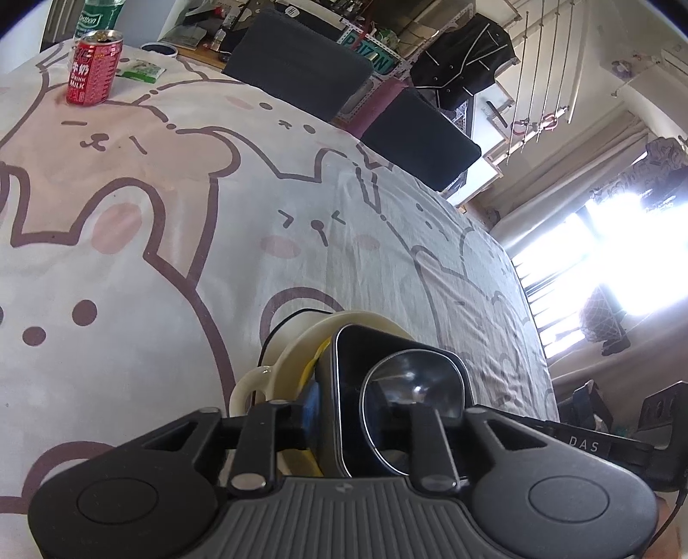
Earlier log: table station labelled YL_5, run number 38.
quick check: the bear-print tablecloth at (181, 275) or the spot at (555, 386) closer to cam?
The bear-print tablecloth at (181, 275)
How far into the scene is the loop handle at (242, 388), counting from the camera? A rough figure will do. Write numbers in words.
Seventeen centimetres
Which is closest to the camera between the spot at (478, 548) and the spot at (139, 75)?
The spot at (478, 548)
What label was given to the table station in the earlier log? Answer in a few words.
Labelled YL_5
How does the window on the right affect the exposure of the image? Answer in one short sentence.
The window is overexposed, leaving a bright white glare on the right side.
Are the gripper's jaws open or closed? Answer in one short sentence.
The gripper's jaws are open.
Which is the far one, the spot at (591, 364) or the spot at (311, 239)?
The spot at (591, 364)
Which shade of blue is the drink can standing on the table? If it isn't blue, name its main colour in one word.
Red
